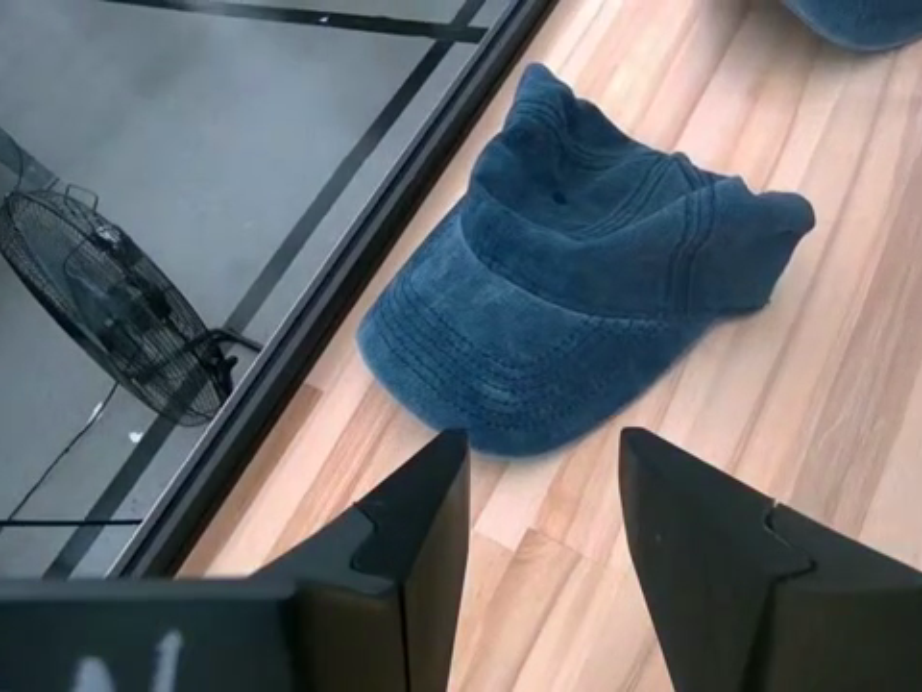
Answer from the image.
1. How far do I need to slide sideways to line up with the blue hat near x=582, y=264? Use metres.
right: 0.030 m
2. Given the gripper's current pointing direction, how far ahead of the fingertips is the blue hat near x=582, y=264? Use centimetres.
about 17.7 cm
